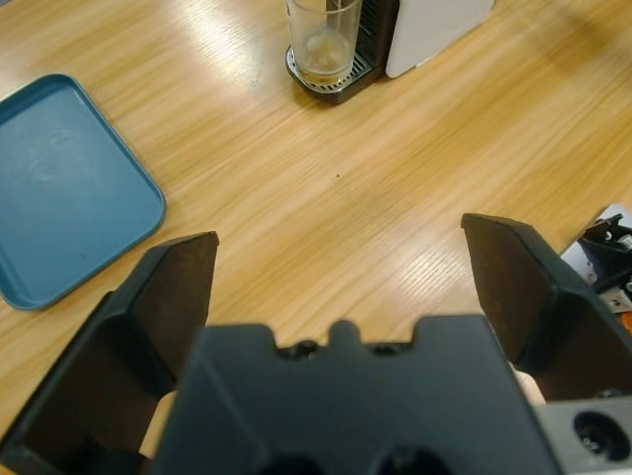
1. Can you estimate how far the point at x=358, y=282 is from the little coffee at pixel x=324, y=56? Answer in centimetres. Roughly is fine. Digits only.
22
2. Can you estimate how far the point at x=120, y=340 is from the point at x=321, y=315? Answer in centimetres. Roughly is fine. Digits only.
24
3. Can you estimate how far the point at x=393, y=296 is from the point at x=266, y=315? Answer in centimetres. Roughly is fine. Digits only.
13
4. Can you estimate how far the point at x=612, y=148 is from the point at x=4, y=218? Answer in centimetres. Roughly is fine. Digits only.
68
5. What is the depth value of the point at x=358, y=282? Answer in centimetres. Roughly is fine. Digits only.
32
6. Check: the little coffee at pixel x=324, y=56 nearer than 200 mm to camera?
Nope
